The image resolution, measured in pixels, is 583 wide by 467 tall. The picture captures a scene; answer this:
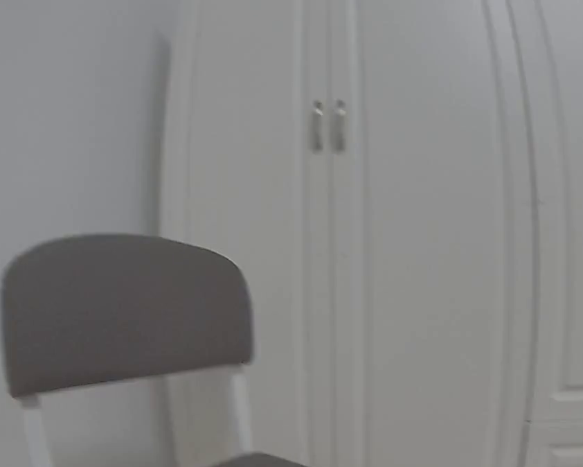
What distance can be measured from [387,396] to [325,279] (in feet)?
0.87

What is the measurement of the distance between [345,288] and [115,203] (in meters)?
0.69

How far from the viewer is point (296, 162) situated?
0.76 metres

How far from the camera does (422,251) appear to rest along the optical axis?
0.66 metres

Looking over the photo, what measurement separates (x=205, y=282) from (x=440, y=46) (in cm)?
67.0

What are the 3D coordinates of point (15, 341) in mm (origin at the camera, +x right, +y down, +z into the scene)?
(-328, 103, 357)

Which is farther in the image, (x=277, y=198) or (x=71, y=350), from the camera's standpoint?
(x=277, y=198)

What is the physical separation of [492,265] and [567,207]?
197 mm

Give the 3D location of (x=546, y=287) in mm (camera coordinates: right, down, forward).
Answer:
(485, 77, 583)

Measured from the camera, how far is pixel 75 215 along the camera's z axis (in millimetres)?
847

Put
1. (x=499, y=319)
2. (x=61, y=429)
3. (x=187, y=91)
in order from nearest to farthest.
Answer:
1. (x=499, y=319)
2. (x=61, y=429)
3. (x=187, y=91)

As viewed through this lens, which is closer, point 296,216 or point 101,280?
point 101,280

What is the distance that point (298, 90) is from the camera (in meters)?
0.79

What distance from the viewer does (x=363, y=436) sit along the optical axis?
2.080 feet

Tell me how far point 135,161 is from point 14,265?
2.412 ft

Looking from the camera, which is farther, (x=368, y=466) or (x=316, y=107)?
(x=316, y=107)

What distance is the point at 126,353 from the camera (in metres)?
0.45

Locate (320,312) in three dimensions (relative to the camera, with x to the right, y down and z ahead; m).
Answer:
(0.056, 0.155, 0.700)

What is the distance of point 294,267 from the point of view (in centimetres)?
72.9

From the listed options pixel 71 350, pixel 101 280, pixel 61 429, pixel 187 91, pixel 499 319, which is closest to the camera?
pixel 71 350

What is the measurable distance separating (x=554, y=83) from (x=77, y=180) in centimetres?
109.5

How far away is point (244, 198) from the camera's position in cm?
78.5

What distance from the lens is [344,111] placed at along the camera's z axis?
75.2cm
